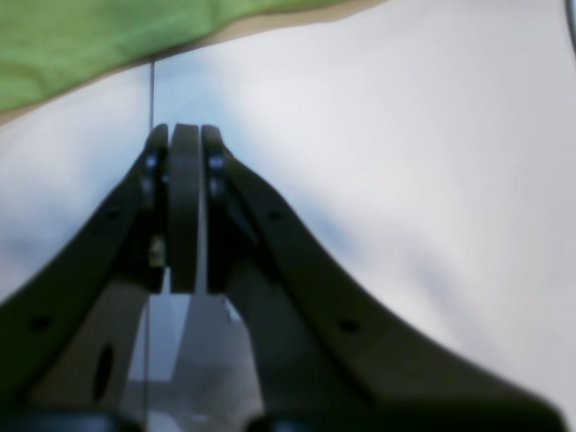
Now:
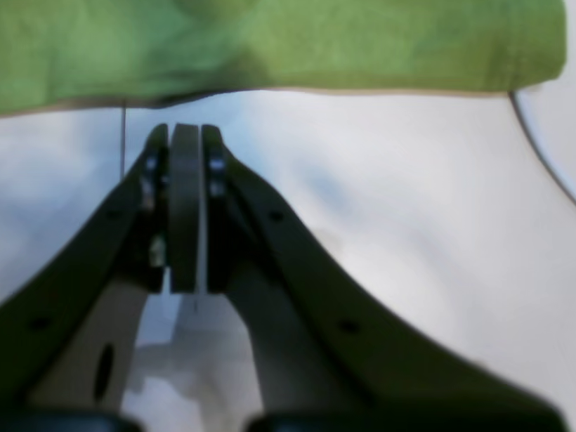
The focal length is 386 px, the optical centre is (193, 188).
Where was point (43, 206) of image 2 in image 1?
[46, 229]
